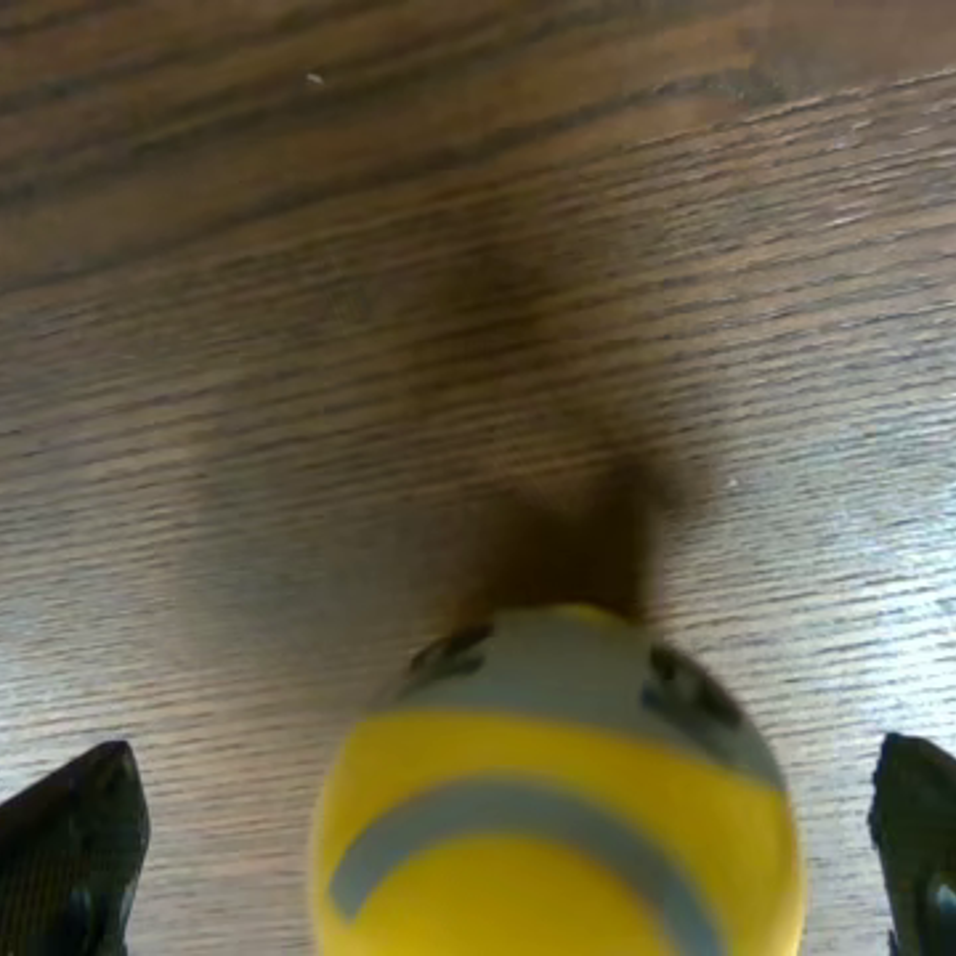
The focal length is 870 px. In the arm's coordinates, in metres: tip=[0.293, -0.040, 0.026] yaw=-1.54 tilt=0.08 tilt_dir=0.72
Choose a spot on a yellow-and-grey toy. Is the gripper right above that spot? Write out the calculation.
Yellow-and-grey toy: at (556, 819)
Spot straight below the gripper: (484, 791)
Gap right in the image ≈ 0.007 m
Gap up in the image ≈ 0.003 m
Image right, in the arm's axes = (cos(yaw), sin(yaw)) = (cos(-1.54), sin(-1.54)) = (0.031, -1.000)
Image up, in the arm's axes = (-sin(yaw), cos(yaw)) = (1.000, 0.031)
Move = gap right · image right + gap up · image up = 0.007 · (0.031, -1.000) + 0.003 · (1.000, 0.031) = (0.003, -0.007) m
Target = tip + move = (0.293, -0.040) + (0.003, -0.007) = (0.296, -0.047) m
Distance to move = √(0.003² + (-0.007)²) = 0.008 m
Lined up (within 0.02 m)? 0.008 < 0.02, so yes
